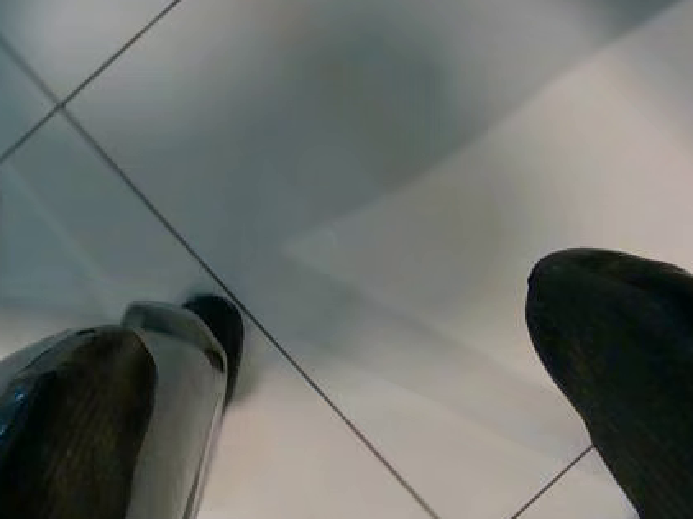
Roughly how far is the point at (265, 396) from the point at (636, 357) in the actual scene, in m? Answer in JSON.
=> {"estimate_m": 0.561}
How far is the point at (457, 509) from where the picture was taken, in m? Answer in JSON.
=> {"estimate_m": 0.645}
How far apart are the point at (352, 332) and the point at (457, 509) in real space, point to point, in m? Answer in JSON.
=> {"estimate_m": 0.195}
Measure the point at (383, 353) to the point at (375, 253), straight line. Answer in m. Answer in JSON.
=> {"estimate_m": 0.094}
